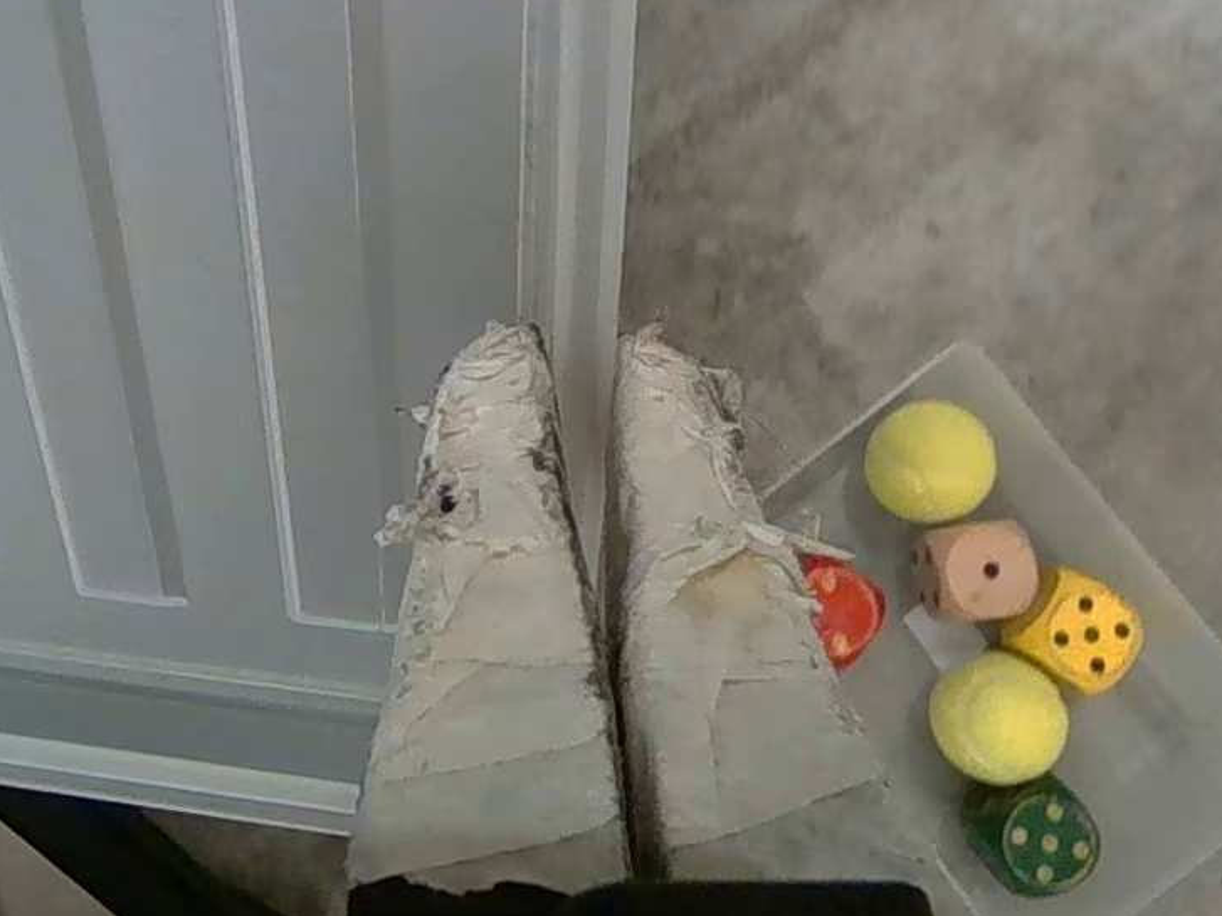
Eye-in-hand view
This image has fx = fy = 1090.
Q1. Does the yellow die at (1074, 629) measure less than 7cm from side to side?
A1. Yes

